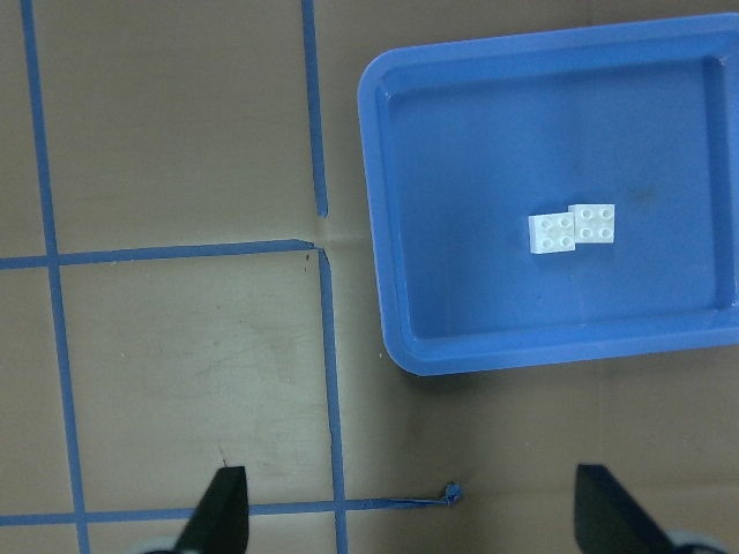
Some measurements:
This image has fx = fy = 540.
What's the distance from the claw tips to the block near <550, 230>?
=> 33.1cm
Compute the x-y correction (gripper frame, no approach) needed to point the gripper at the shallow glossy blue plastic tray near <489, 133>.
=> 8.5cm right, 14.8cm up
Is the gripper going to be short of the shallow glossy blue plastic tray even after moving 15cm in the direction it points?
=> Yes
